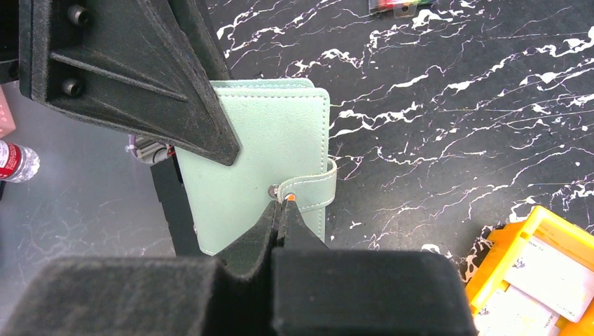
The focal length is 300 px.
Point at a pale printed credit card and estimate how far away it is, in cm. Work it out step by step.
Pixel: (545, 274)
Edges: (540, 301), (567, 257)
Size in pixels = √((567 - 540)² + (301 - 257)²) = 52 px
True size ≈ 5.7 cm
Distance = focal length × true size / size in pixels = 300 × 5.7 / 52 = 32.9 cm
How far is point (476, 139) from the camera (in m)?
0.401
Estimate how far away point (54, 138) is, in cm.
54.8
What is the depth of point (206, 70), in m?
0.145
